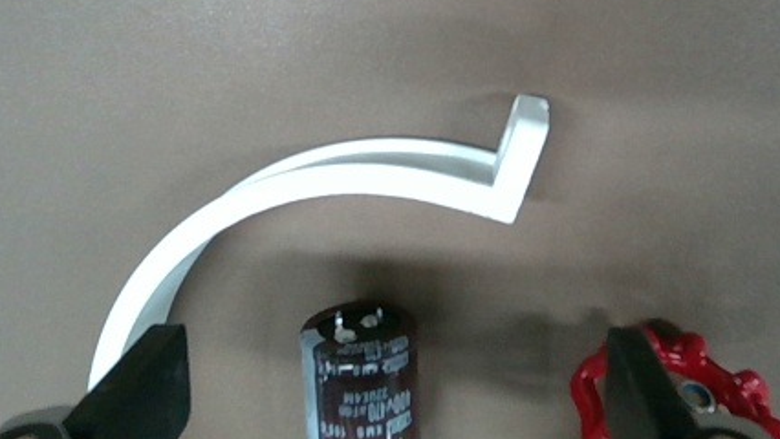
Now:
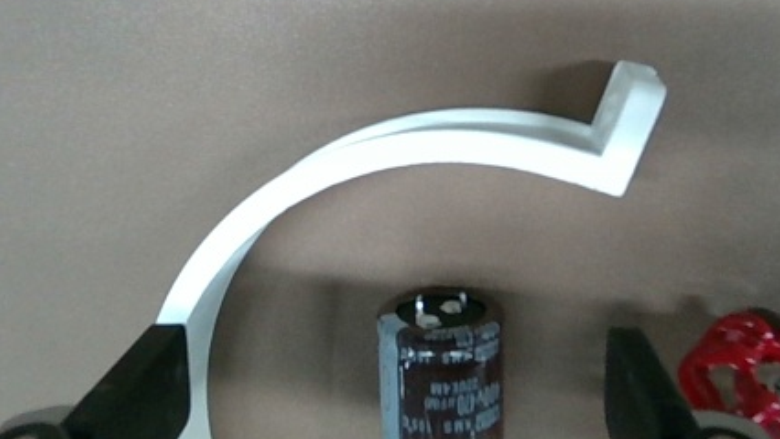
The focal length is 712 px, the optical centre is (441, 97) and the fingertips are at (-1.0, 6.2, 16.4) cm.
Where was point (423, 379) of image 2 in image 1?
[337, 389]
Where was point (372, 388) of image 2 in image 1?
[306, 393]
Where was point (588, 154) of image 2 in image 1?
[483, 185]
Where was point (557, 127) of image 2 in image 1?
[463, 156]
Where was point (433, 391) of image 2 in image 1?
[346, 401]
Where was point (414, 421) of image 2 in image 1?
[331, 427]
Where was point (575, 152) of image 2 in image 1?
[472, 184]
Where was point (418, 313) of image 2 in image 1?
[337, 328]
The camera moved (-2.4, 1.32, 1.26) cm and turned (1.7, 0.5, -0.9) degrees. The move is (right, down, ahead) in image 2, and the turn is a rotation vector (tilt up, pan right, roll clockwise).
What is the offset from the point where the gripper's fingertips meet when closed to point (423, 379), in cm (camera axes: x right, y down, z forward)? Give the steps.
Same point in image 1: (337, 389)
Lens distortion: small
Corrected for the turn = (337, 389) rotated by (-1.7, -0.5, 0.9) degrees = (324, 413)
Disparity in x = 324 - 423 = -99 px
Pixels from centre = 324 - 441 = -117 px
Depth = (focal length * move right - pixels from centre * move ahead) / disparity = (712 * (-2.4) - (-117) * 1.26) / (-99) = (-1708.8 - (-147.42)) / (-99) = -1561.38 / (-99) = 15.8 cm
Right of the camera = (x - centre x) * depth / focal length = (423 - 441) * 15.8 / 712 = -0.4 cm
Down from the camera = (y - centre y) * depth / focal length = (379 - 97) * 15.8 / 712 = 6.3 cm
From the fingertips = (right, down, depth) - fingertips = (-0.4, 6.3, 15.8) - (-1.0, 6.2, 16.4) = (0.6, 0.1, -0.6) cm
Between the fingers? yes
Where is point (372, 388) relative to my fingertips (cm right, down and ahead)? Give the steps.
Same point in image 1: (306, 393)
Lens distortion: small
Corrected for the turn = (306, 393) rotated by (-1.7, -0.5, 0.9) degrees = (293, 416)
Disparity in x = 293 - 372 = -79 px
Pixels from centre = 293 - 441 = -148 px
Depth = (focal length * move right - pixels from centre * move ahead) / disparity = (712 * (-2.4) - (-148) * 1.26) / (-79) = (-1708.8 - (-186.48)) / (-79) = -1522.32 / (-79) = 19.3 cm
Right of the camera = (x - centre x) * depth / focal length = (372 - 441) * 19.3 / 712 = -1.9 cm
Down from the camera = (y - centre y) * depth / focal length = (388 - 97) * 19.3 / 712 = 7.9 cm
From the fingertips = (right, down, depth) - fingertips = (-1.9, 7.9, 19.3) - (-1.0, 6.2, 16.4) = (-0.9, 1.7, 2.9) cm
Between the fingers? no
